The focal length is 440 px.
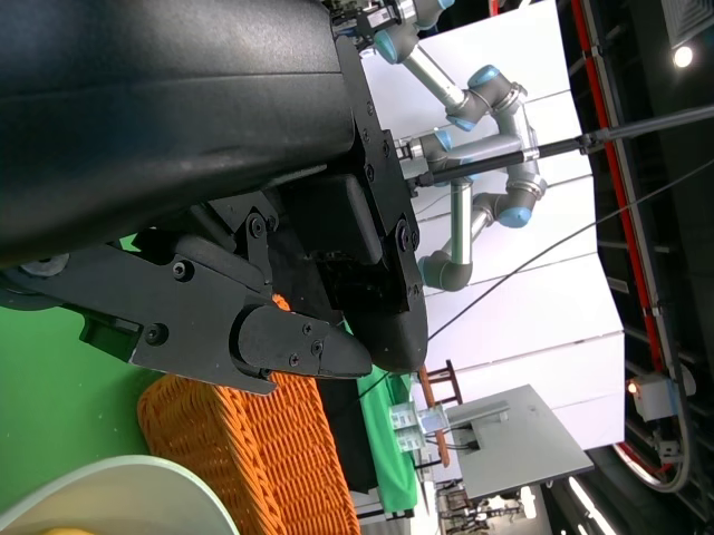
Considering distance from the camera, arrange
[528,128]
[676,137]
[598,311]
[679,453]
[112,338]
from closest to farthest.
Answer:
1. [112,338]
2. [528,128]
3. [598,311]
4. [676,137]
5. [679,453]

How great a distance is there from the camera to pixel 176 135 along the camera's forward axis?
69 millimetres

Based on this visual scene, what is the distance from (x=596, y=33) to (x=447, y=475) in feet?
13.653

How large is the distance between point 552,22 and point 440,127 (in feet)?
2.079

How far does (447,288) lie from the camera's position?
5.259 feet

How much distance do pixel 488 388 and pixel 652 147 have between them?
3.425 meters

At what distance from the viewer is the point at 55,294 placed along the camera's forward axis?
2.96 inches

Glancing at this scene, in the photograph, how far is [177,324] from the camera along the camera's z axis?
3.89 inches

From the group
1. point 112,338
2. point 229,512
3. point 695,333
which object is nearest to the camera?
point 112,338

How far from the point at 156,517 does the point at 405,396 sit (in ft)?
3.252

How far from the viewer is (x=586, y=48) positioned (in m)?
4.242

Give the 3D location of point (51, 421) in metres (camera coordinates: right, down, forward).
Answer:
(-0.177, 0.087, 0.244)

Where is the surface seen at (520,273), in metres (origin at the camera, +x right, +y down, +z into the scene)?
(0.753, 0.024, 2.102)

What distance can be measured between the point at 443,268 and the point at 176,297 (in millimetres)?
1532

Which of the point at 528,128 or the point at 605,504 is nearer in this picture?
the point at 528,128

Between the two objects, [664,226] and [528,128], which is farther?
[664,226]

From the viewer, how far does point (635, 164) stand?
443.4cm

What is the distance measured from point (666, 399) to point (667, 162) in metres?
2.518

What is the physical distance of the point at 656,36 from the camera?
11.084 feet

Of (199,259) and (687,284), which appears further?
(687,284)

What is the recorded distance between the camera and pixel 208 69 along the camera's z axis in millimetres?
73

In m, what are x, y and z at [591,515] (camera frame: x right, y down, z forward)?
(2.778, 3.017, 5.257)

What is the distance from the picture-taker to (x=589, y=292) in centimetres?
208.3
